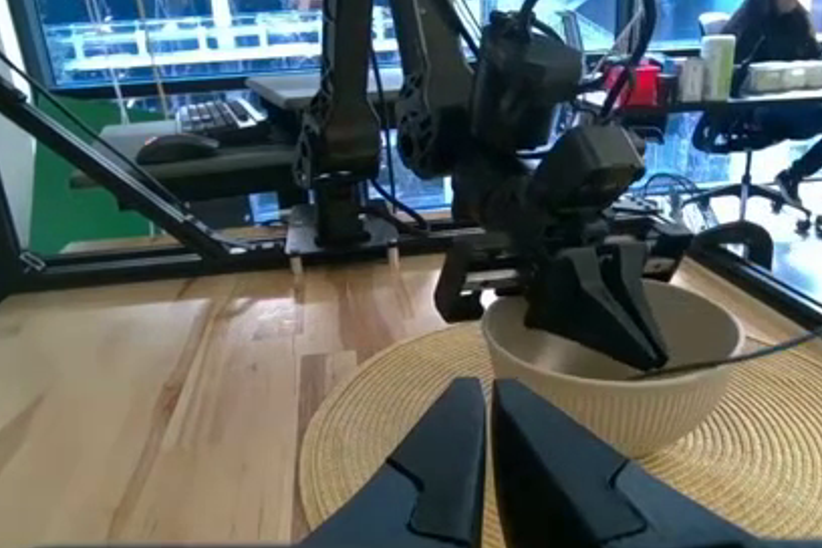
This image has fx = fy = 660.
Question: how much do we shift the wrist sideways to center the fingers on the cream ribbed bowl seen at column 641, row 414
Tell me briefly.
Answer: 9.0 cm right or so.

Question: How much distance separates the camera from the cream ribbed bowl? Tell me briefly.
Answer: Close to 31.3 cm.

